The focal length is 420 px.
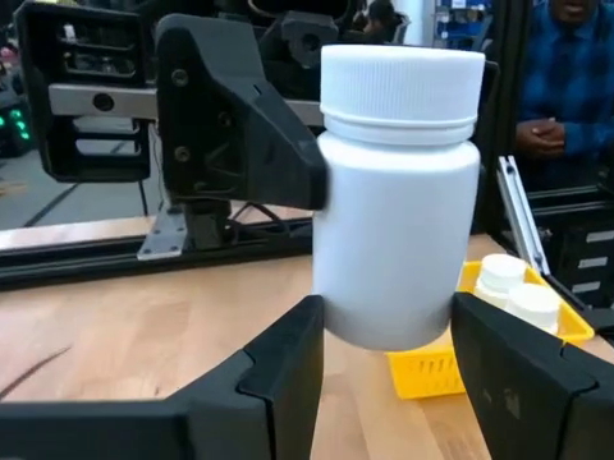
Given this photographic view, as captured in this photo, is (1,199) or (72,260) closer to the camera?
(72,260)

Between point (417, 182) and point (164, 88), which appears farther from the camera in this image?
point (164, 88)

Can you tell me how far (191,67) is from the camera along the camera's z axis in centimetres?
13.1

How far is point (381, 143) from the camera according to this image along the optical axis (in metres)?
0.086

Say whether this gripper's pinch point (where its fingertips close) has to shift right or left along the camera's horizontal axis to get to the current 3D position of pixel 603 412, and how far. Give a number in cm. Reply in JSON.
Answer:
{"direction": "right", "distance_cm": 1.7}

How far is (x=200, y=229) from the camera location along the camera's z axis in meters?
0.520

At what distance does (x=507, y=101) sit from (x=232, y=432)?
0.531 metres

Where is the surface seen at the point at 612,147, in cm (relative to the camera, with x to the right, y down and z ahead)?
(46.2, -12.5, 58.2)

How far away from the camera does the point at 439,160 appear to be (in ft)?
0.281

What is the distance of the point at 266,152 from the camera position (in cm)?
10.8

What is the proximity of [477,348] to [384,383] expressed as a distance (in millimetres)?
265

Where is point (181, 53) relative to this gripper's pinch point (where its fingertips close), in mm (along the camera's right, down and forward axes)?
(-58, -74, 22)

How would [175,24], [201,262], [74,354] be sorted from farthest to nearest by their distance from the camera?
[201,262] → [74,354] → [175,24]

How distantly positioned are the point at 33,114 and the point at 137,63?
36 mm

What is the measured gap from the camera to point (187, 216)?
1.731 ft

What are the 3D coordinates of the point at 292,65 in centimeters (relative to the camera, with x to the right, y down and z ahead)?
(-0.5, -6.6, 16.9)

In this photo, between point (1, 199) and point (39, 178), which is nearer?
point (1, 199)

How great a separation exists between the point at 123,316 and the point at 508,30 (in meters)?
0.515

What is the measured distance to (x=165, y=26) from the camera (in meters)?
0.127

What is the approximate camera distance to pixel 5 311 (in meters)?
0.462

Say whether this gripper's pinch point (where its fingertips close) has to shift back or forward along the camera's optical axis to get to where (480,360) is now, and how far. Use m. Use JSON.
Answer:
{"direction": "back", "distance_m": 0.024}

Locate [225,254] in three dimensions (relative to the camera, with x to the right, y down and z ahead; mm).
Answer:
(-98, 31, 519)

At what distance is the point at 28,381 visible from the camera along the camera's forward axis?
1.196 feet

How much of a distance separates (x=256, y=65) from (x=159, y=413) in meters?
0.115

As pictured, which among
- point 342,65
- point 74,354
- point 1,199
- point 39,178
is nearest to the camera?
point 342,65

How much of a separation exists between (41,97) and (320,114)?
9.5cm

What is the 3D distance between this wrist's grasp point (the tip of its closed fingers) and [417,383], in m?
0.219
